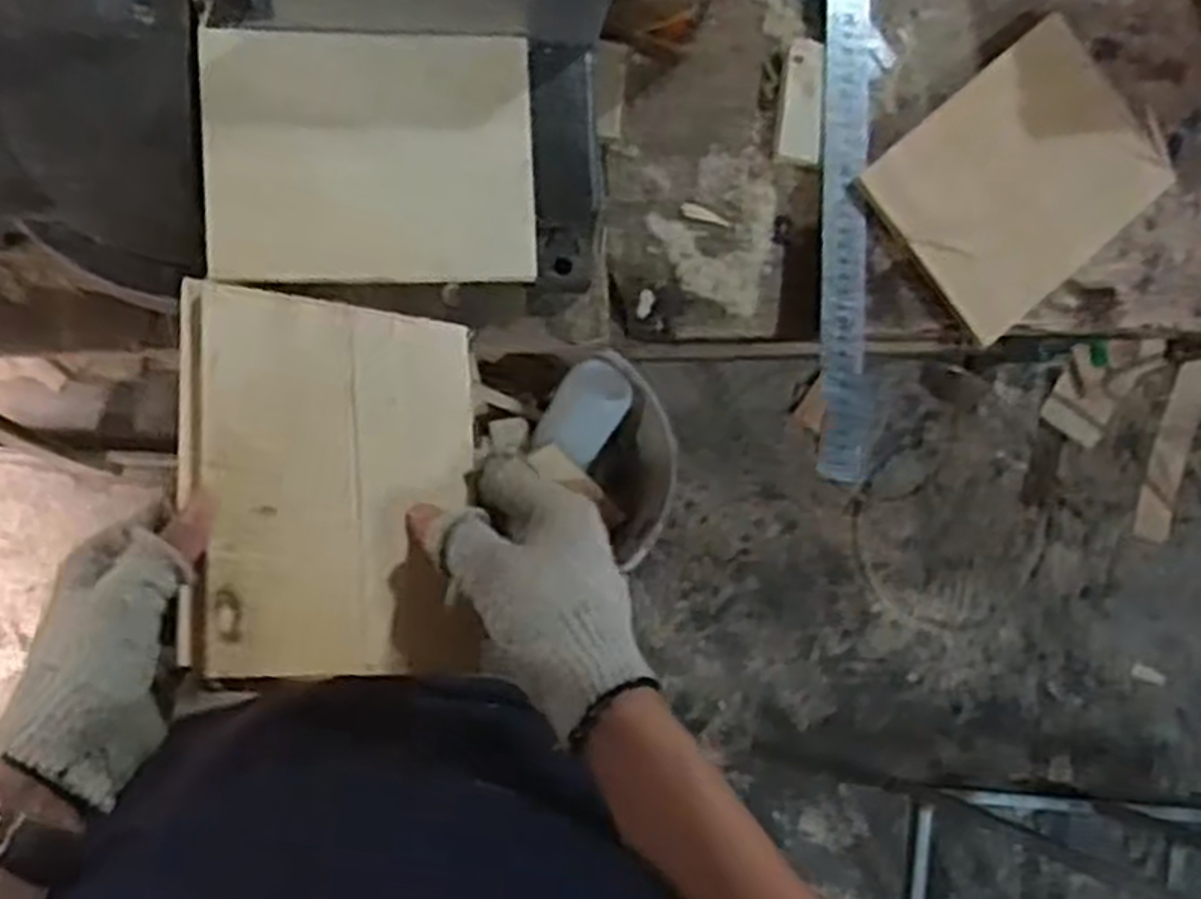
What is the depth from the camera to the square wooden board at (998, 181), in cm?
67.8
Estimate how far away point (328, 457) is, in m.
0.502
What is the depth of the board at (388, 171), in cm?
58.1
